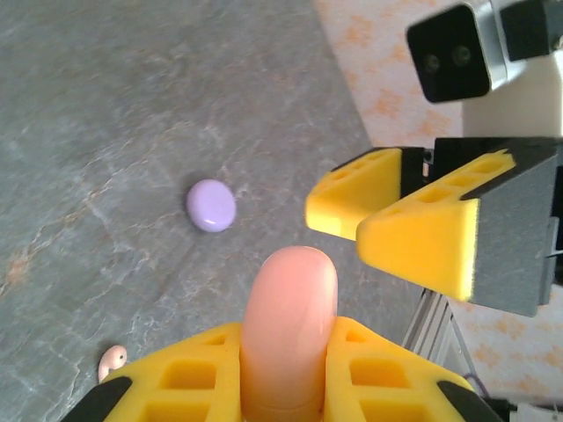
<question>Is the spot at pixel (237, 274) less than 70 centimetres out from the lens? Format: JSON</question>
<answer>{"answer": true}</answer>
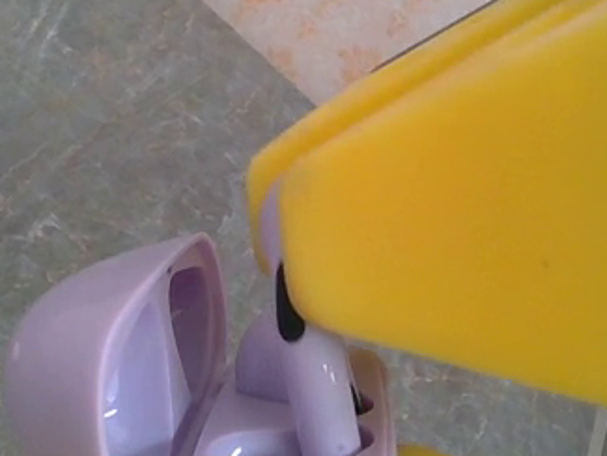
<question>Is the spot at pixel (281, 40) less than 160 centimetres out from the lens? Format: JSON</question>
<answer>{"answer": true}</answer>
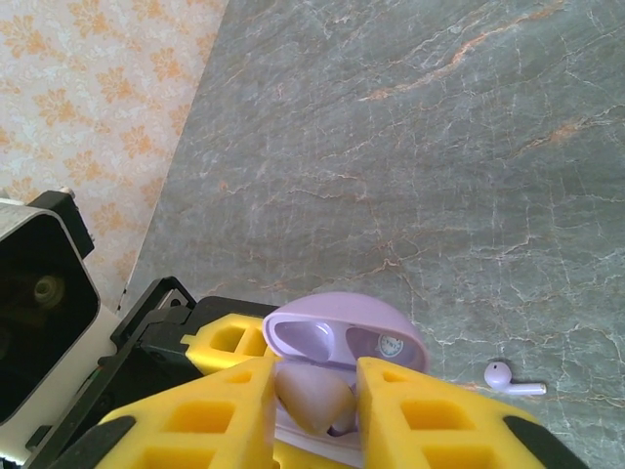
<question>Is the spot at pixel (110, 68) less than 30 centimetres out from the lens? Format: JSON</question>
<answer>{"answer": false}</answer>
